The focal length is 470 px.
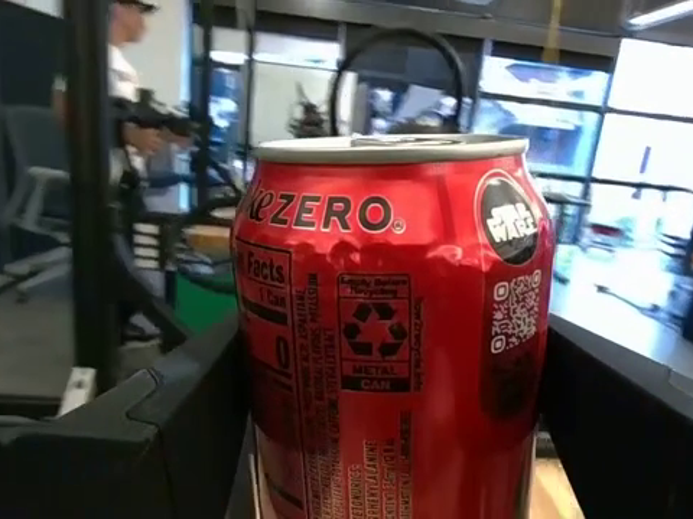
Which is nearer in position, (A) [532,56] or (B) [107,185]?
(B) [107,185]

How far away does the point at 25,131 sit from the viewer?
105.62 inches

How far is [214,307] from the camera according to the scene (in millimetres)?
1509

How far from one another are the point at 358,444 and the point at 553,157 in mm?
4677

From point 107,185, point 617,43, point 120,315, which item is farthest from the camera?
point 617,43

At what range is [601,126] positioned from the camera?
4.105 metres

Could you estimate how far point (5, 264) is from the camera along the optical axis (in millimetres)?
2905

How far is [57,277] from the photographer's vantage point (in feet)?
10.508

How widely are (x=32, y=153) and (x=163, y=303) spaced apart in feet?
8.872

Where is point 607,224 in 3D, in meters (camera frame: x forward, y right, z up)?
(4.321, 2.450, 0.332)

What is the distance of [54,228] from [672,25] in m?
4.898

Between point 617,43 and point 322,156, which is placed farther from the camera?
point 617,43

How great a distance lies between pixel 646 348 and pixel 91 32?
3280mm

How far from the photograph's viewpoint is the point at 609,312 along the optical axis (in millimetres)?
3386

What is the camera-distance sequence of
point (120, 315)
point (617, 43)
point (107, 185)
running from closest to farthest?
point (107, 185) → point (120, 315) → point (617, 43)

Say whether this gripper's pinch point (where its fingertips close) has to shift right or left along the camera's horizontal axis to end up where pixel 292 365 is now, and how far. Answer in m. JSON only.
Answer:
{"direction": "left", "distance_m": 0.022}

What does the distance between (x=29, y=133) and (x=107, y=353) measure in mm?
2790

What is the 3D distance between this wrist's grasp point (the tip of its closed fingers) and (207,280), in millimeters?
1454

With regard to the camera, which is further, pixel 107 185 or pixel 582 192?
pixel 582 192

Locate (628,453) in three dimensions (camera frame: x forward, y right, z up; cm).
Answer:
(7.2, 4.4, -3.0)

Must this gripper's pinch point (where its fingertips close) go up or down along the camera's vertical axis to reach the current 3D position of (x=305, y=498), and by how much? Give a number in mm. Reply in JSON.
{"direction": "down", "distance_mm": 26}

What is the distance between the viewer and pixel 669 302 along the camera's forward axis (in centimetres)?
345.4

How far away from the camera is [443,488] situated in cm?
8.0

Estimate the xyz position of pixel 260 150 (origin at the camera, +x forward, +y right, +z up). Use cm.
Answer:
(8.1, -1.5, 1.9)

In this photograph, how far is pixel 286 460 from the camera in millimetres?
86

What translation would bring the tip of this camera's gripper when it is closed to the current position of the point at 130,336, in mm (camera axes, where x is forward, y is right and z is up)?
(451, -268, -74)
